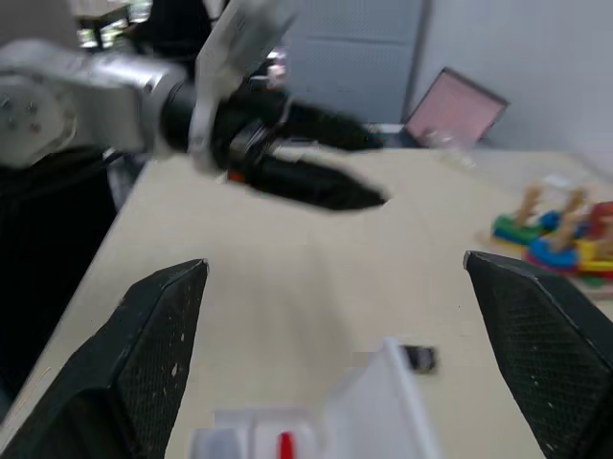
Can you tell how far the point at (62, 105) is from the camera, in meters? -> 0.223
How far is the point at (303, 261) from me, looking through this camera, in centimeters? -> 42.5
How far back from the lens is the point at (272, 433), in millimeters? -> 261
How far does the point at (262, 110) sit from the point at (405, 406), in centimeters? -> 17.7
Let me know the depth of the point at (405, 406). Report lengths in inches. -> 7.0
